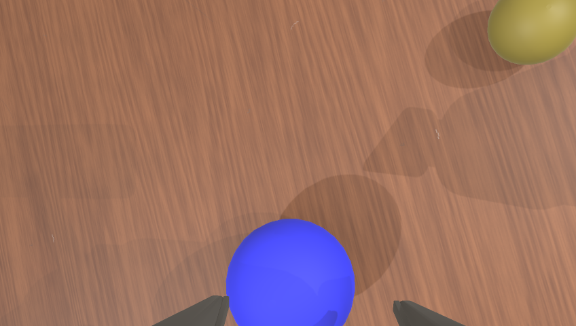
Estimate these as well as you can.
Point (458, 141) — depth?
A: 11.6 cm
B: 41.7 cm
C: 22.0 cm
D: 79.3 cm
C

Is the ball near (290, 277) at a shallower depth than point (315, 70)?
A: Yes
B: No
A

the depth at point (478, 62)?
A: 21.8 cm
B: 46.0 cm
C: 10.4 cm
A

